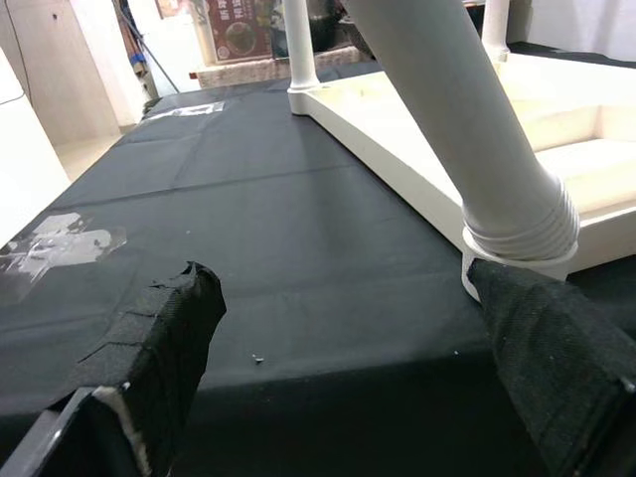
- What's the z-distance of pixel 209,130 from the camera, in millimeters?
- 641 millimeters from the camera.
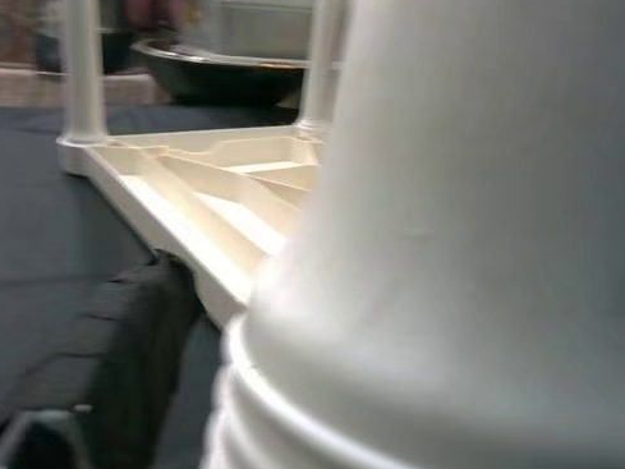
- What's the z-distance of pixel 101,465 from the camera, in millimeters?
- 68 millimeters from the camera.
